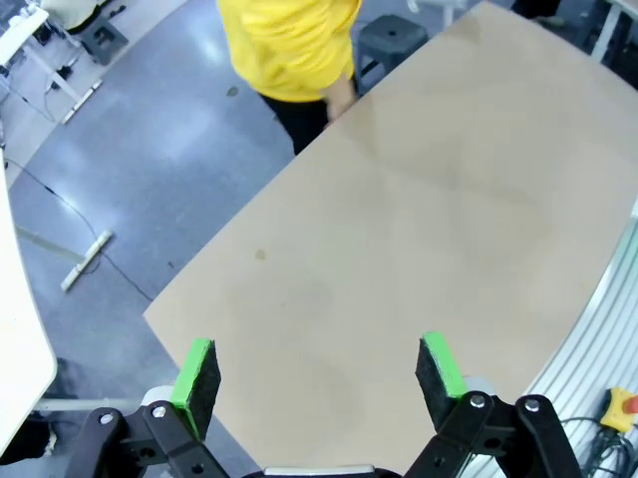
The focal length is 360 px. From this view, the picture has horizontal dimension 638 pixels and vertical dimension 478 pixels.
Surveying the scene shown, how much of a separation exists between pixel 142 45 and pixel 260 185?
206.3cm

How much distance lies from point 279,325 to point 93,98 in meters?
2.909

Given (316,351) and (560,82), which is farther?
(560,82)

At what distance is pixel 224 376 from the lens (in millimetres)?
589

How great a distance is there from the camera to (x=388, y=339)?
55.8 cm

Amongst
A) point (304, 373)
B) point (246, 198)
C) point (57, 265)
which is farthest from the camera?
point (57, 265)

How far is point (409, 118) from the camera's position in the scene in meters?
0.688

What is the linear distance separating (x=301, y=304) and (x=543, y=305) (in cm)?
41.4

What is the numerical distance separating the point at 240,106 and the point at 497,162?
1721 mm

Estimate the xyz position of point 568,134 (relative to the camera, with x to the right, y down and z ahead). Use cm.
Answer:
(52.7, -23.3, 60.6)

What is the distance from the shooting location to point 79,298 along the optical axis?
1.792 metres

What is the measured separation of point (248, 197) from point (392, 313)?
4.313 ft

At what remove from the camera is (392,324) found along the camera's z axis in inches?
22.22

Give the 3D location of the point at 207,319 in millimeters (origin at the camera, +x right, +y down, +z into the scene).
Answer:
(-200, 134, 631)

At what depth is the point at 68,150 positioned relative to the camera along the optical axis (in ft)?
7.437

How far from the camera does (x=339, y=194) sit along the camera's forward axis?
2.168ft

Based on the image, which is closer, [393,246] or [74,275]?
[393,246]

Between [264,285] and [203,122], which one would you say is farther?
[203,122]

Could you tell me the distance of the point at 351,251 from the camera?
61.9cm

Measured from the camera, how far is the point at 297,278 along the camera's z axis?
2.044ft

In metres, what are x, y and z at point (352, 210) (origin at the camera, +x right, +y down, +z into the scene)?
(0.062, -0.063, 0.644)

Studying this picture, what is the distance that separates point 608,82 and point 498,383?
786mm

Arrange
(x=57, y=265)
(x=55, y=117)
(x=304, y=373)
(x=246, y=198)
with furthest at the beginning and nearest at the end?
(x=55, y=117), (x=57, y=265), (x=246, y=198), (x=304, y=373)
